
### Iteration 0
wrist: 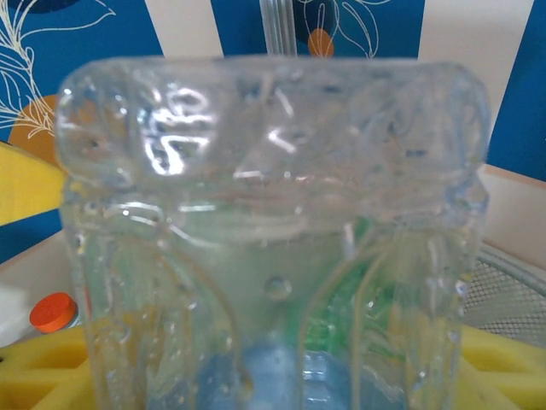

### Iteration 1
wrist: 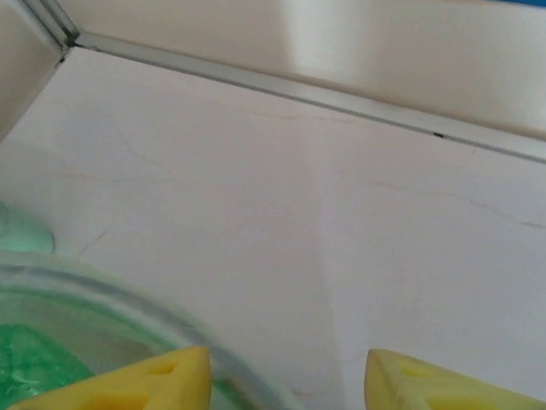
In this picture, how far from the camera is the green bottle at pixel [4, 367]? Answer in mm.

154

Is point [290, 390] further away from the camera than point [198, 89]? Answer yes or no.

No.

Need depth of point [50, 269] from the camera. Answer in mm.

130

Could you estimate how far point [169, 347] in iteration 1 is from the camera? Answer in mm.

113

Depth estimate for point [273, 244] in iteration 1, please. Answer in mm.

418

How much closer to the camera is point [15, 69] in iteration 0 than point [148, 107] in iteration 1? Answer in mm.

119

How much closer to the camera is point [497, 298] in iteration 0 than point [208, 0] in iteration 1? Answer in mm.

275

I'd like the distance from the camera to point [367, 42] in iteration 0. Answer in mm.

535

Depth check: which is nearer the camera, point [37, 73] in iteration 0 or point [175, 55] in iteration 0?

point [37, 73] in iteration 0

